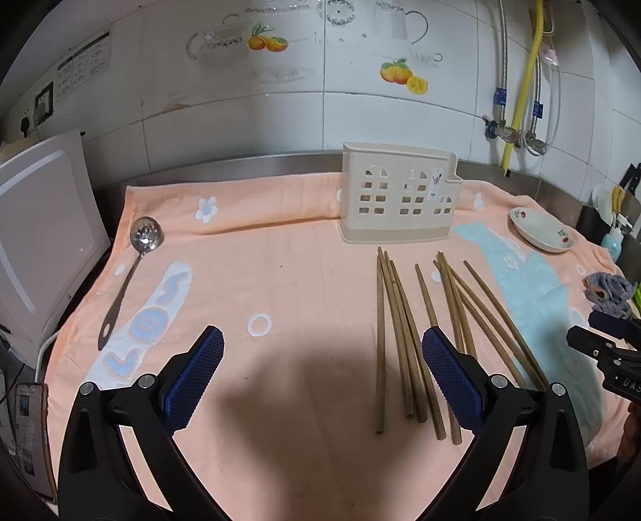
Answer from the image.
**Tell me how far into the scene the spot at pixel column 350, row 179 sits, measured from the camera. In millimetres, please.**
Around 319 mm

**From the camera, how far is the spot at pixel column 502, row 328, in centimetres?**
Around 23.2 cm

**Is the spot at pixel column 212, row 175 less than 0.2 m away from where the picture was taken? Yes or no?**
No

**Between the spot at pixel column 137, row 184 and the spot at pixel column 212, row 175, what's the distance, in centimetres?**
Around 15.7 cm

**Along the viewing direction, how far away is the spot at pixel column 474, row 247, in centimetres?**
Around 37.5 cm

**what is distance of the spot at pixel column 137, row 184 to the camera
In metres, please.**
Around 0.345 m

